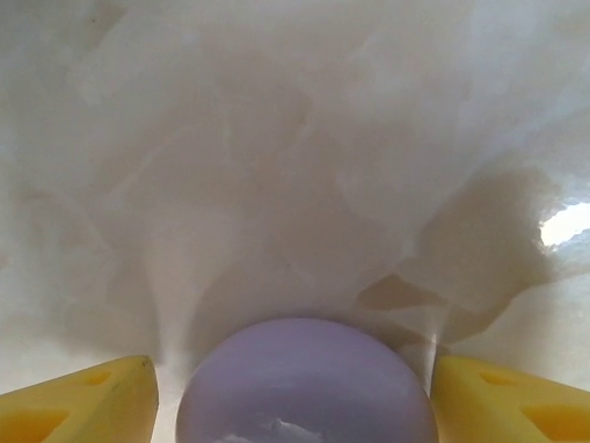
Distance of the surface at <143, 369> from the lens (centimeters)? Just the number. 8.7
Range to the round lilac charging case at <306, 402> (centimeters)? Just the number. 7.7
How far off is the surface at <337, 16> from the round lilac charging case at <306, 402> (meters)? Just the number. 0.063
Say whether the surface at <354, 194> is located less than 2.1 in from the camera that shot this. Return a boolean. False
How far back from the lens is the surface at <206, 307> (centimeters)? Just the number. 9.3
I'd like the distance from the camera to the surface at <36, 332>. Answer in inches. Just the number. 4.0
